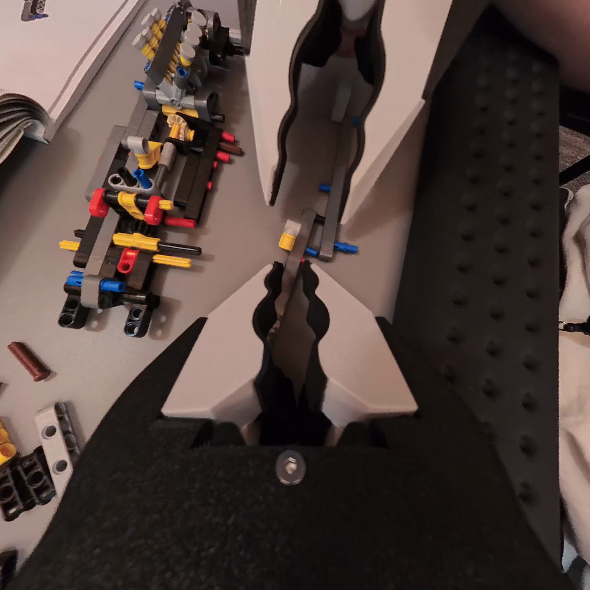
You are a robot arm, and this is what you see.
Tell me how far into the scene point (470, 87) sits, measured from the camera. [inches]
About 7.3 inches from the camera.
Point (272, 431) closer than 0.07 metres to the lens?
No
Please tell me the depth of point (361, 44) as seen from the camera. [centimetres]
Point (361, 44) sits about 14.3 centimetres away.
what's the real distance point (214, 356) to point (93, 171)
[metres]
0.147 metres
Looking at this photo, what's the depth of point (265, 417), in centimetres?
It's about 13.1 centimetres away.
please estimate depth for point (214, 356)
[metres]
I'd say 0.079 metres.
